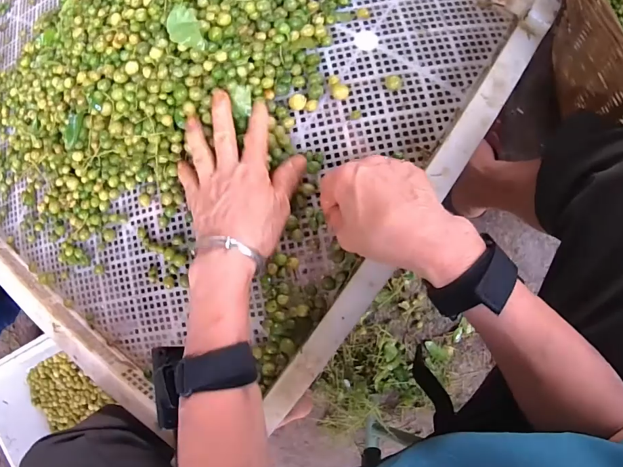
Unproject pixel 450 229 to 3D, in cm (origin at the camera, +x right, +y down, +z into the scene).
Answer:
(8.8, -0.4, 25.5)

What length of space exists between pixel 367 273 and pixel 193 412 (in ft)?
0.576

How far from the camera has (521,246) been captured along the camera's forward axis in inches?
25.08

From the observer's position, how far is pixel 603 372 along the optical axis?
0.220m

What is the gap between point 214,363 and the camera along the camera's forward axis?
0.277 metres

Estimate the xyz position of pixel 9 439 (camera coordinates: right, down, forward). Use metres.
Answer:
(-0.645, 0.422, 0.634)

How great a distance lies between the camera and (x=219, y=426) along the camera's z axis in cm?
26.1

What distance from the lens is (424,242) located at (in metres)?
0.252

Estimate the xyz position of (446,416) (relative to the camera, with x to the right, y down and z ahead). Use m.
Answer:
(0.130, 0.165, 0.348)

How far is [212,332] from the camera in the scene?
29.0 cm

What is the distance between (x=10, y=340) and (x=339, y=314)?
936mm

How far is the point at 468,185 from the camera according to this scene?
56.7 cm

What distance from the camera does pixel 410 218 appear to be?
259mm

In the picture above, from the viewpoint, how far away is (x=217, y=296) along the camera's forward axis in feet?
0.971
